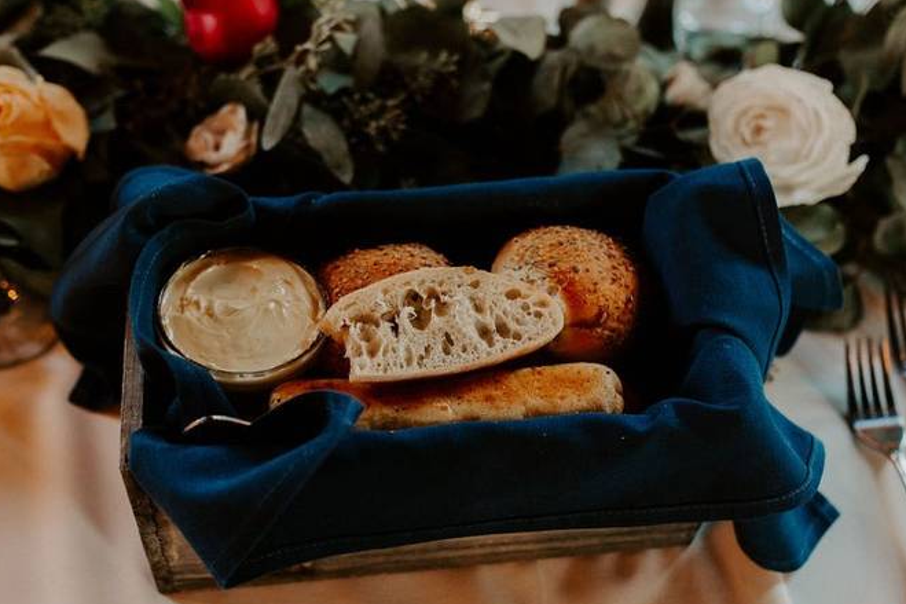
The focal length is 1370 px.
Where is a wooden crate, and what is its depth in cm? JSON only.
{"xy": [363, 563], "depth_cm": 66.8}
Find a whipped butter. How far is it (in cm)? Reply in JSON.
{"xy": [242, 311], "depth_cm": 64.6}
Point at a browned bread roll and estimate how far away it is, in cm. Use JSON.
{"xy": [476, 396], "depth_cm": 61.2}
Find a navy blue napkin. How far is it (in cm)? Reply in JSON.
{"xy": [477, 464], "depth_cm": 58.6}
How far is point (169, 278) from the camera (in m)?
0.659
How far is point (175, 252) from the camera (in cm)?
66.1
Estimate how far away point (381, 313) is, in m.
0.621
